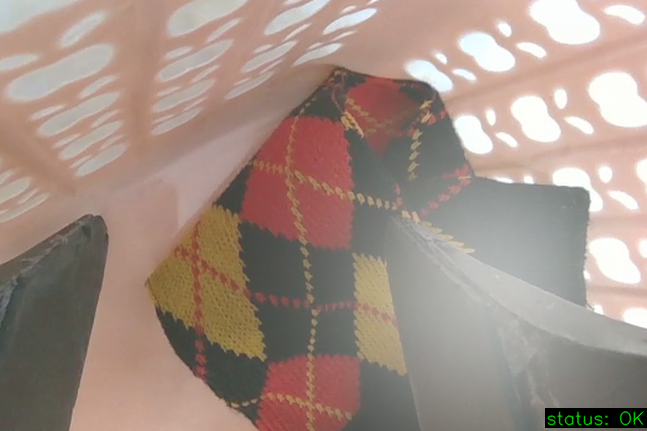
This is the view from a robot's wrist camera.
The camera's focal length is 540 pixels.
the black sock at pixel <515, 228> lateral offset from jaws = right 7.1 centimetres
